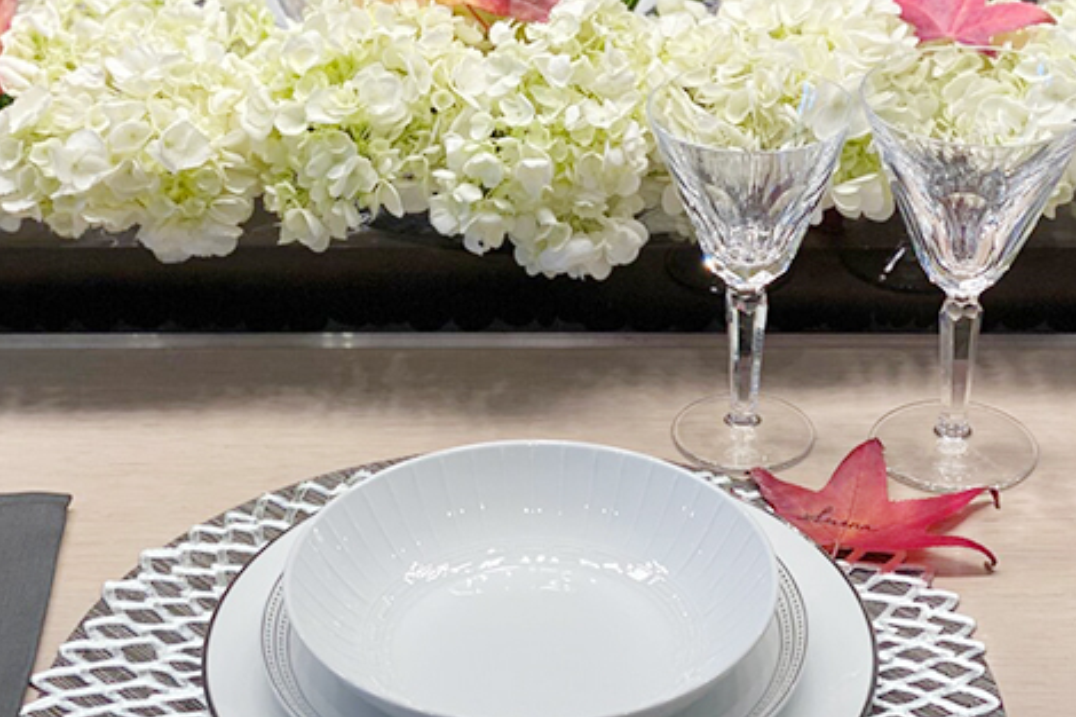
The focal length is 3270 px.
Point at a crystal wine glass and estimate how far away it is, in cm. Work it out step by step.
Location: (964, 262)
Edges: (942, 491), (1047, 65)
Apparent span = √((1047 − 942)² + (491 − 65)²) = 439 px
Physical span ≈ 19.6 cm
Distance from the camera = focal length × physical span / apparent span = 3270 × 19.6 / 439 = 146.0 cm
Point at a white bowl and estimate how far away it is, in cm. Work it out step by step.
Location: (529, 594)
Edges: (287, 594), (777, 585)
Apparent span = √((777 − 287)² + (594 − 585)²) = 490 px
Physical span ≈ 20.4 cm
Distance from the camera = focal length × physical span / apparent span = 3270 × 20.4 / 490 = 136.1 cm
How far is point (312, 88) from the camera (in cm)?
154.0
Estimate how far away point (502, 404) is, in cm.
159.0
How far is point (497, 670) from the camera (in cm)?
133.4
